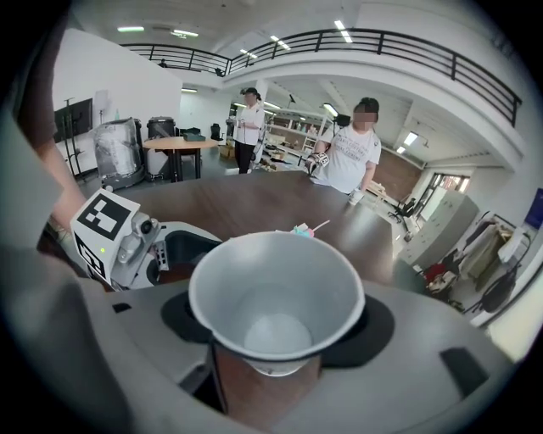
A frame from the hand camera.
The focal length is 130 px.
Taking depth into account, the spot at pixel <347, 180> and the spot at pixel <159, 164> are 2.71 m apart.
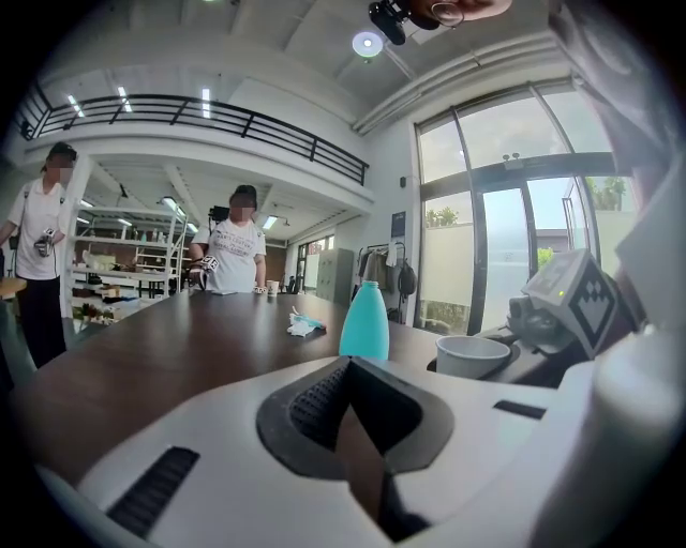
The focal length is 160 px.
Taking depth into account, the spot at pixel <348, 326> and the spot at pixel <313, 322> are 0.21 m apart.
